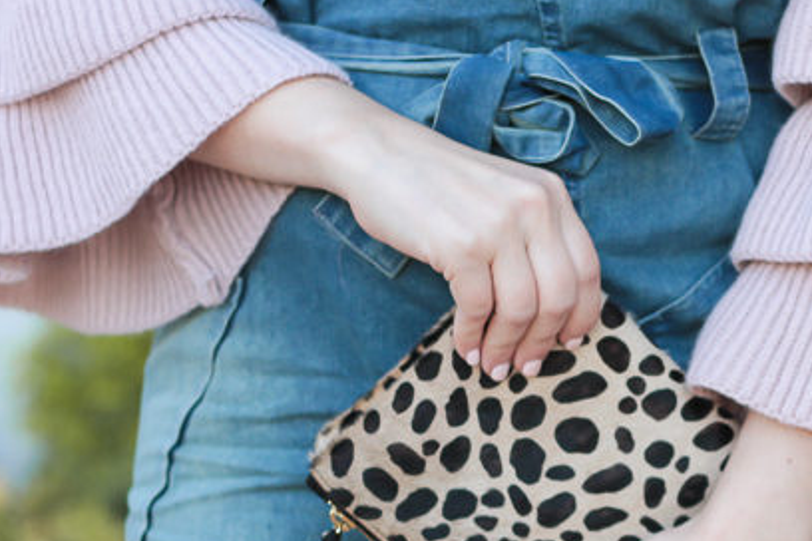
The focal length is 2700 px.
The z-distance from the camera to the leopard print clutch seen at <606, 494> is 4.4ft.
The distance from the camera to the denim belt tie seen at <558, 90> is 4.4ft.
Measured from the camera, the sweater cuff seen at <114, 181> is 4.3ft away.
